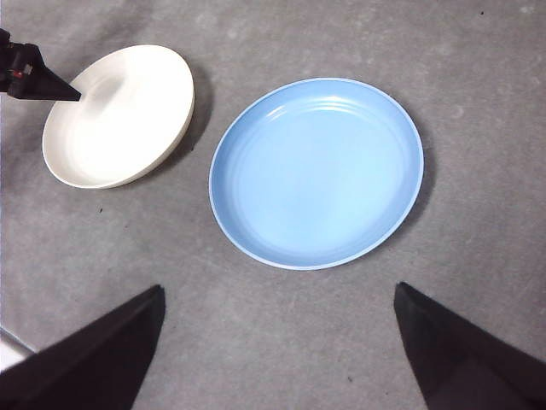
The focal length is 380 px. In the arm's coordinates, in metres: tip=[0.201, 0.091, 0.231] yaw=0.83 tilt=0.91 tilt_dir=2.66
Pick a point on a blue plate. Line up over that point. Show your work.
Blue plate: pixel (316, 178)
Spot straight below the gripper: (363, 367)
Error right in the image ≈ -0.027 m
Error up in the image ≈ 0.167 m
Image right, in the arm's axes = (cos(yaw), sin(yaw)) = (cos(0.83), sin(0.83)) = (0.675, 0.738)
Image up, in the arm's axes = (-sin(yaw), cos(yaw)) = (-0.738, 0.675)
Move = error right * image right + error up * image up = -0.027 * (0.675, 0.738) + 0.167 * (-0.738, 0.675) = (-0.141, 0.093) m
Target = tip + move = (0.201, 0.091) + (-0.141, 0.093) = (0.060, 0.184) m
Distance to move = sqrt((-0.141)^2 + 0.093^2) = 0.169 m
Lined up already (within 0.02 m)? 0.169 >= 0.02, so no
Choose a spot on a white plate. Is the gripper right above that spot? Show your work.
White plate: pixel (107, 138)
Spot straight below the gripper: (363, 367)
Error right in the image ≈ -0.278 m
Error up in the image ≈ 0.259 m
Image right, in the arm's axes = (cos(yaw), sin(yaw)) = (cos(0.83), sin(0.83)) = (0.675, 0.738)
Image up, in the arm's axes = (-sin(yaw), cos(yaw)) = (-0.738, 0.675)
Move = error right * image right + error up * image up = -0.278 * (0.675, 0.738) + 0.259 * (-0.738, 0.675) = (-0.379, -0.030) m
Target = tip + move = (0.201, 0.091) + (-0.379, -0.030) = (-0.178, 0.061) m
Distance to move = sqrt((-0.379)^2 + (-0.030)^2) = 0.380 m
Lined up (within 0.02 m)? 0.380 >= 0.02, so no
